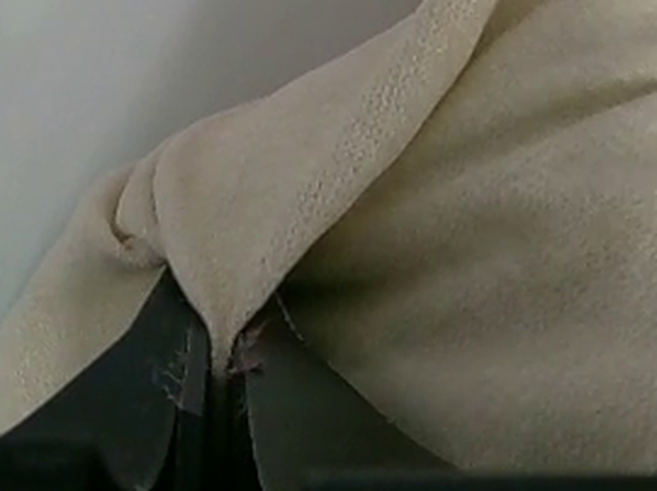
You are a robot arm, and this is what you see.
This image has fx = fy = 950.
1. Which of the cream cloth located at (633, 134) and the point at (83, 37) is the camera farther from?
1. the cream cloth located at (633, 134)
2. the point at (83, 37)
2
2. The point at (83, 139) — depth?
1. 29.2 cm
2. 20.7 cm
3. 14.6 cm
1
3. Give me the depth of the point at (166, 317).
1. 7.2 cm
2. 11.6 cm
2
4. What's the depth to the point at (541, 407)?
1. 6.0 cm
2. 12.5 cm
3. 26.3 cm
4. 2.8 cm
2
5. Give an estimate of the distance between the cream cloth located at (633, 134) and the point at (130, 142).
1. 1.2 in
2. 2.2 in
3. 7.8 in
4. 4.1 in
3
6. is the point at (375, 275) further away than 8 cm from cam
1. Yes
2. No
1
